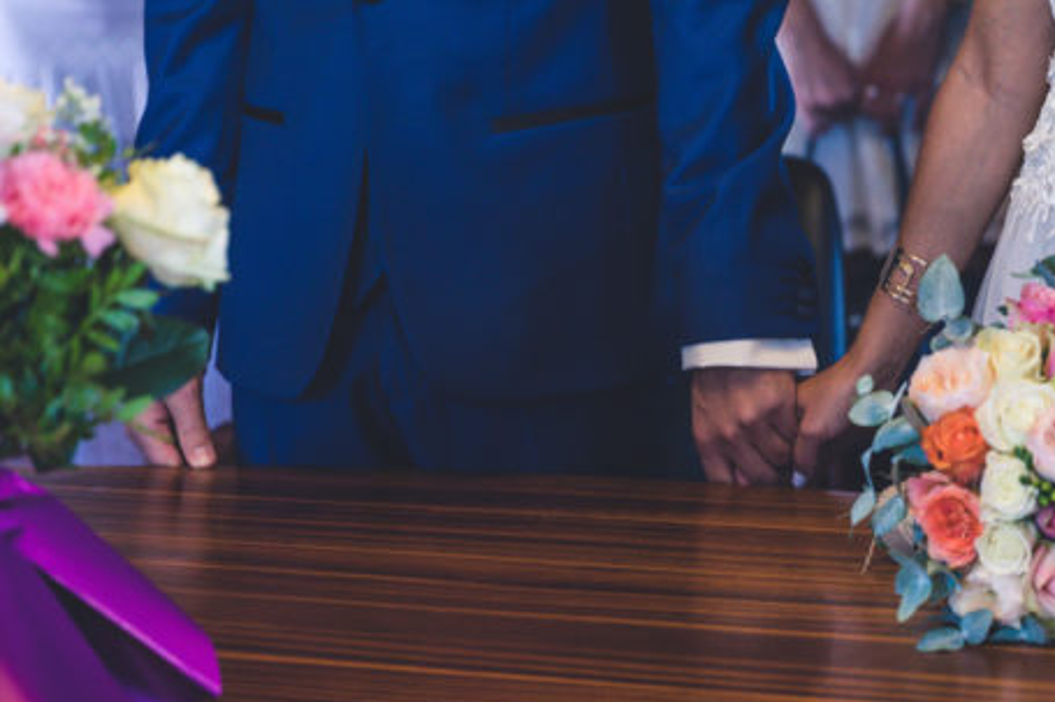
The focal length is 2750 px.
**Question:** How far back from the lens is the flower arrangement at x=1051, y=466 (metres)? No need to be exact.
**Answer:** 1.85

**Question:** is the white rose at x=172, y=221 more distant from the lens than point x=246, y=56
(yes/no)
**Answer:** No

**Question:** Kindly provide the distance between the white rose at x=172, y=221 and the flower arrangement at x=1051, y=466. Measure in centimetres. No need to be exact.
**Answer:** 64

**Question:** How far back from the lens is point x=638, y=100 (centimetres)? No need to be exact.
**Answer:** 257

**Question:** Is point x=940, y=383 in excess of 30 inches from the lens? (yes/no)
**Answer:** Yes

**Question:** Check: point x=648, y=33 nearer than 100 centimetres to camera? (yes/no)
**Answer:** No

